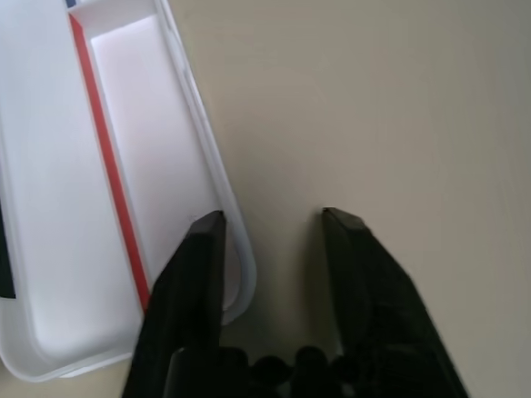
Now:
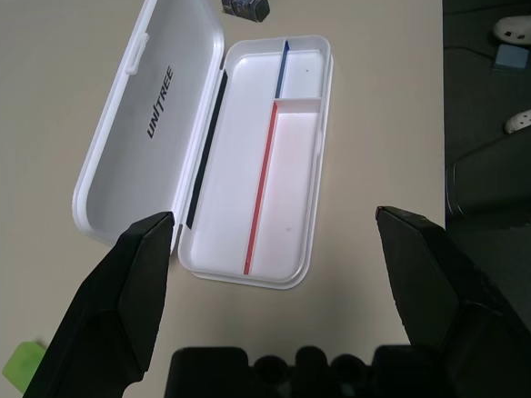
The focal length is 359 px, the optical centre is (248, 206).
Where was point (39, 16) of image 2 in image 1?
out of view
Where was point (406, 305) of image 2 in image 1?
on the gripper
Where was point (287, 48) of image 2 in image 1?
out of view
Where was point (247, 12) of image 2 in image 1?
out of view
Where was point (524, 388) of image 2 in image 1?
on the gripper
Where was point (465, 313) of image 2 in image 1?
on the gripper
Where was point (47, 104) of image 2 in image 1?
out of view
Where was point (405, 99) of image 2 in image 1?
out of view
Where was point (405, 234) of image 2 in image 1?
on the gripper
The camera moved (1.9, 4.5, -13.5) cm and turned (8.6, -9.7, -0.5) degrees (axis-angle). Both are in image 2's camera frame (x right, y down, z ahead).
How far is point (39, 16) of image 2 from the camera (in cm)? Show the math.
In image 1: out of view, so can't triangulate
Depth ~ 39.7 cm
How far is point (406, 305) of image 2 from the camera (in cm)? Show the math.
In image 1: it moves with the camera, so can't triangulate
Depth ~ 10.2 cm
